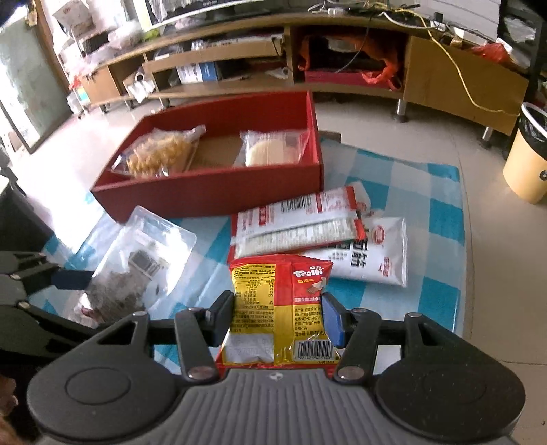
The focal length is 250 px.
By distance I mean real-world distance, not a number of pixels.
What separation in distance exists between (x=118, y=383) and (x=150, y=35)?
5.859ft

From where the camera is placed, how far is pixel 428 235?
0.24m

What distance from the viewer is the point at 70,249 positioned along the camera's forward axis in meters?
0.30

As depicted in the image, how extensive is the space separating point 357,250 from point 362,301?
0.05 m

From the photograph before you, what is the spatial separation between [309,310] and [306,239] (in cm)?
10.3

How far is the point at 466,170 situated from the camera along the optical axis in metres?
0.64

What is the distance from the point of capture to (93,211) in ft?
1.11

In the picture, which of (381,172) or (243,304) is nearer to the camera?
(243,304)

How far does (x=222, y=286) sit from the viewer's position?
0.803 ft

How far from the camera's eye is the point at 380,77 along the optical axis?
654mm

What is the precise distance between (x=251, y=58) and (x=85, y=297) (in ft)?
3.65

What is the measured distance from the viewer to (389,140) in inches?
29.57

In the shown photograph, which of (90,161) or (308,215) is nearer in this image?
(308,215)

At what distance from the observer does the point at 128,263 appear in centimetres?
19.5

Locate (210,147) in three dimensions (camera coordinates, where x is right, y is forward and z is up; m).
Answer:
(-0.102, 0.374, 0.141)

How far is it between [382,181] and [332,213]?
0.12 metres

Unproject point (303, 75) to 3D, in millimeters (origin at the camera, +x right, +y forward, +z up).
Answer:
(102, 791, 592)

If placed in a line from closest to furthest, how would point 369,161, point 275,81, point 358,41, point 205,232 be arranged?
point 205,232 < point 369,161 < point 358,41 < point 275,81

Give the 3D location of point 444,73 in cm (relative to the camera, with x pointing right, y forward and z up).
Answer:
(51.0, 52.0, 49.5)

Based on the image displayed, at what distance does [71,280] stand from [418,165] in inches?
17.29

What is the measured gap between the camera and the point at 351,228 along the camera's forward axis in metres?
0.22

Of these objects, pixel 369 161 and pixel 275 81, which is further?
pixel 275 81

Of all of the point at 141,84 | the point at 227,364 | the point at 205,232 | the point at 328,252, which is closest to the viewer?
the point at 227,364
